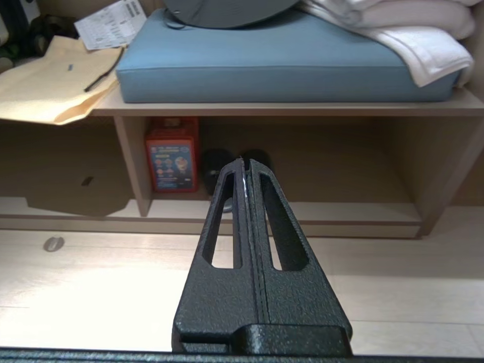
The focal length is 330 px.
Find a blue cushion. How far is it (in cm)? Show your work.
Position in the image: (290, 59)
Endpoints: (123, 56), (398, 56)
Apparent size = 398 - 123 = 275 px
Physical size ≈ 57.0 cm
Distance from the camera = focal length * physical size / apparent size = 330 * 57.0 / 275 = 68.4 cm
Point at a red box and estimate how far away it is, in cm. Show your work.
Position in the image: (172, 135)
Endpoints: (147, 154), (196, 154)
Apparent size = 196 - 147 = 49 px
Physical size ≈ 13.8 cm
Distance from the camera = focal length * physical size / apparent size = 330 * 13.8 / 49 = 92.9 cm
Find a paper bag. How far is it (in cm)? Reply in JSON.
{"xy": [35, 94], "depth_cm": 75.7}
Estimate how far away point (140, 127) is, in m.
0.872
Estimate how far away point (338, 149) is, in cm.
114.4
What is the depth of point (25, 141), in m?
1.224
